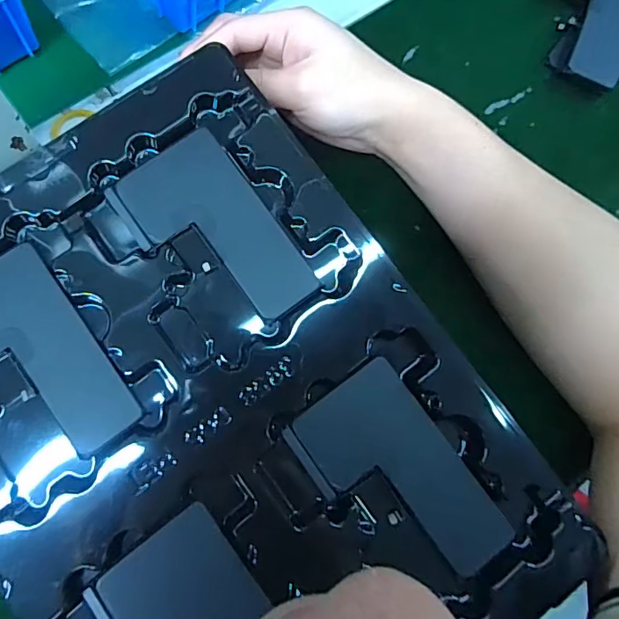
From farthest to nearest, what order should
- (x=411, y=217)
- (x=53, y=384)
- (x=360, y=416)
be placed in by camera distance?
1. (x=411, y=217)
2. (x=360, y=416)
3. (x=53, y=384)

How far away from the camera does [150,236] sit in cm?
22.3

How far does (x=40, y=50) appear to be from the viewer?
28.0 cm

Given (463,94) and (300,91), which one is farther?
(463,94)

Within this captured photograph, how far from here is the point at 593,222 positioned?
270 mm

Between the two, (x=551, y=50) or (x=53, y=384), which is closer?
(x=53, y=384)

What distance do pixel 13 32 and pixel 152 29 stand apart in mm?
85

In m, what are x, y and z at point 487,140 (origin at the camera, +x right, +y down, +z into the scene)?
(0.089, -0.089, 0.266)

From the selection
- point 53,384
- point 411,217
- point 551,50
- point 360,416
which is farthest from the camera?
point 551,50

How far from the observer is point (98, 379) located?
21.4 cm

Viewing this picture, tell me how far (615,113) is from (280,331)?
28.3 cm

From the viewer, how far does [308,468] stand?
0.752 feet

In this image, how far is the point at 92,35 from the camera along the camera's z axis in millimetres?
292

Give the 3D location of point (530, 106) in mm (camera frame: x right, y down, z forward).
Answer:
(141, -135, 342)

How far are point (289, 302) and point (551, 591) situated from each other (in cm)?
16.3

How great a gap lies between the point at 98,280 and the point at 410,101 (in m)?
0.18

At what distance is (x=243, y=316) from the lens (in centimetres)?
23.1

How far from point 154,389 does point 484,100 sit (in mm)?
278

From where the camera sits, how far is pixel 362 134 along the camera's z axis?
0.28 meters

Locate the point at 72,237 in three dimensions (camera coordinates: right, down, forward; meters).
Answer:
(-0.109, -0.033, 0.213)

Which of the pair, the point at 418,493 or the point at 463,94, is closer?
the point at 418,493

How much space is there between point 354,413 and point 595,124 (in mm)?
264

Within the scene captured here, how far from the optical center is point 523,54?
0.34 m
